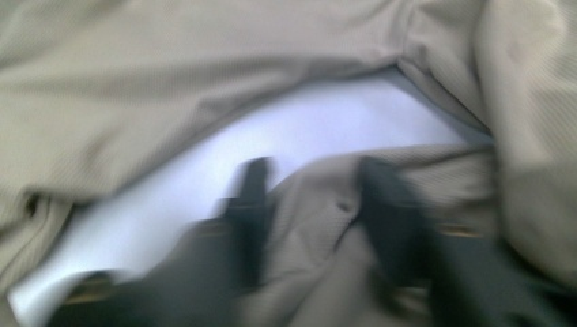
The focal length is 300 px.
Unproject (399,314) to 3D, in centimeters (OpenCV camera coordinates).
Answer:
(3.0, 4.1, 8.0)

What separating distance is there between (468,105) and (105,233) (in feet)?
0.42

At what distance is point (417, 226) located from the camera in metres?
0.07

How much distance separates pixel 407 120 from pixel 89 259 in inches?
4.55

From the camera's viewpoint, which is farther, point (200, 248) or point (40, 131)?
point (40, 131)

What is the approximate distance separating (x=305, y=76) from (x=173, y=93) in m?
0.06

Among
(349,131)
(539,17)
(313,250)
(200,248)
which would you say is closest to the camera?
(200,248)

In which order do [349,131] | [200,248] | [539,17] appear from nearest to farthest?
[200,248]
[349,131]
[539,17]

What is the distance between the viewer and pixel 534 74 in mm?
108

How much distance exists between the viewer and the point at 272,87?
0.12 metres

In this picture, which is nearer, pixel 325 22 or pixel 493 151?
pixel 493 151

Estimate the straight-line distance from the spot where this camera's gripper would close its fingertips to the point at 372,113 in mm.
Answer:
34

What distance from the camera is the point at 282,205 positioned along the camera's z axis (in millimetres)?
94

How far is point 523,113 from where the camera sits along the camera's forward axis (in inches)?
3.81

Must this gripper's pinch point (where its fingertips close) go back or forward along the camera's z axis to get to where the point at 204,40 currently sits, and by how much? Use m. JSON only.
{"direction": "forward", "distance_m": 0.034}

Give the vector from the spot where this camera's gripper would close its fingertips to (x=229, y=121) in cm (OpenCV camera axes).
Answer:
(-3.2, -2.3, 0.2)

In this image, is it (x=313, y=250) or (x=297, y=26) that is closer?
(x=313, y=250)

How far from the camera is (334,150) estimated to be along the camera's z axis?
0.10 m

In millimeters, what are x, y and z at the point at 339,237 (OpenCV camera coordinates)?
(16, 22, 89)

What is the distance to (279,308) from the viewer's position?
3.15 inches

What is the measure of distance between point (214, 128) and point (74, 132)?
0.169ft

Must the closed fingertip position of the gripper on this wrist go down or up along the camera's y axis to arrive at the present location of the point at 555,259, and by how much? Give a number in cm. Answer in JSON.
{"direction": "down", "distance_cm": 2.0}

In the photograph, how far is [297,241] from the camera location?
90 mm

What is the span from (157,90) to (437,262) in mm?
118

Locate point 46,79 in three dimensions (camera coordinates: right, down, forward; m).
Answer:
(-0.103, -0.036, 0.126)

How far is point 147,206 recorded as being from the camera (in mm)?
94
